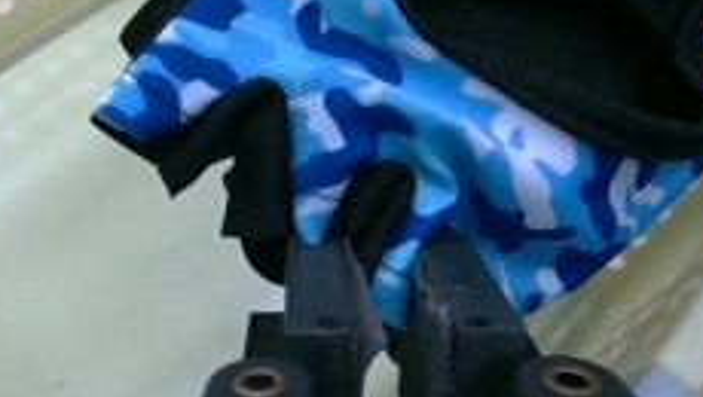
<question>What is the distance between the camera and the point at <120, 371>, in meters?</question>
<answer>Around 0.219 m.</answer>
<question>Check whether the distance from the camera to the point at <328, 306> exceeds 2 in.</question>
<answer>yep</answer>
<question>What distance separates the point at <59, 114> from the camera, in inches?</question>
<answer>Somewhere near 10.8 in.</answer>
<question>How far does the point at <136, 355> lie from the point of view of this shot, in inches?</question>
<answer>About 8.8 in from the camera.</answer>
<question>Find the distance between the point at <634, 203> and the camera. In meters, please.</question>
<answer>About 0.098 m.</answer>
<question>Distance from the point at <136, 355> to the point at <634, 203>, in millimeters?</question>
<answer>Looks like 177 mm.</answer>
